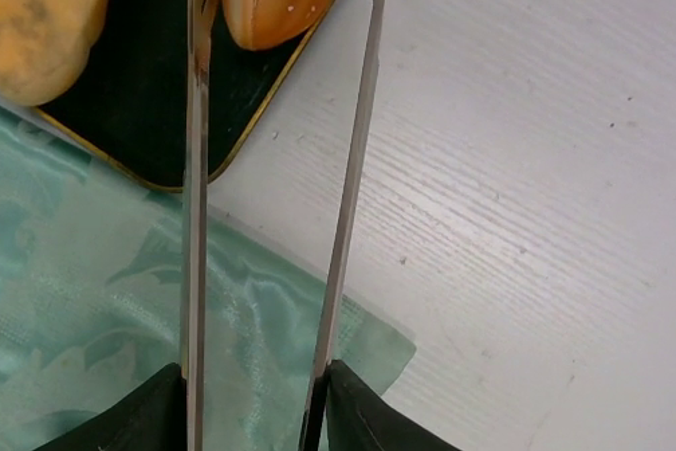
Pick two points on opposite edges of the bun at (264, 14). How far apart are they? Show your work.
Actual size ≈ 4.0 cm
Endpoints: (224, 14), (323, 14)
Size in the image = 323 − 224 = 99 px
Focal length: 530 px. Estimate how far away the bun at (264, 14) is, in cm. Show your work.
Distance = focal length × actual size / size in the image = 530 × 4.0 / 99 = 21.4 cm
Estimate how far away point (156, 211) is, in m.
0.252
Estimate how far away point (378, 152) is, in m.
0.246
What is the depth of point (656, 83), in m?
0.231
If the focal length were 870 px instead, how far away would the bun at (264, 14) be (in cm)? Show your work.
Distance = focal length × actual size / size in the image = 870 × 4.0 / 99 = 35.2 cm
